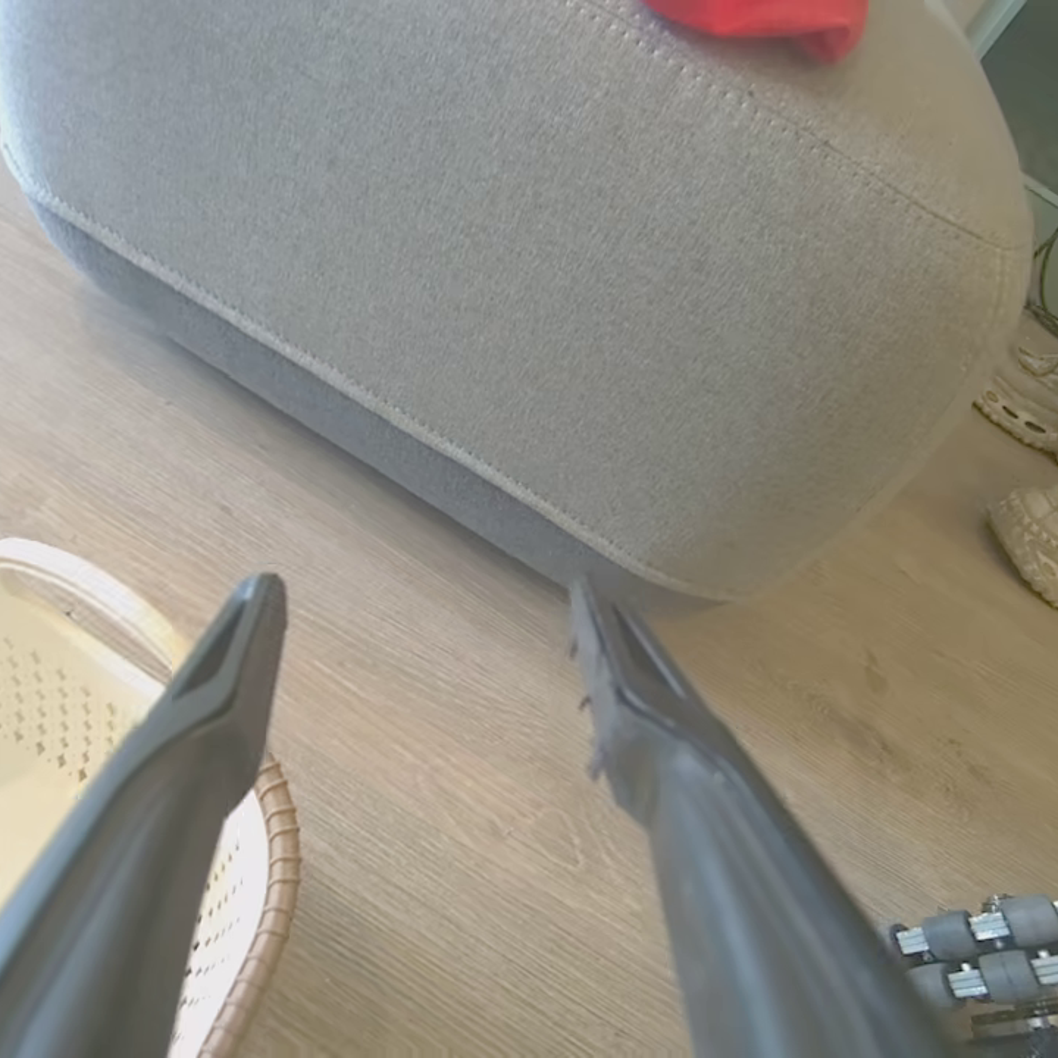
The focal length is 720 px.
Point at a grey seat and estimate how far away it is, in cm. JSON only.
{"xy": [542, 263], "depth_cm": 32.8}
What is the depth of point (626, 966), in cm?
39.3
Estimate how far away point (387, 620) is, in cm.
47.5
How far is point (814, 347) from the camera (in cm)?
30.2
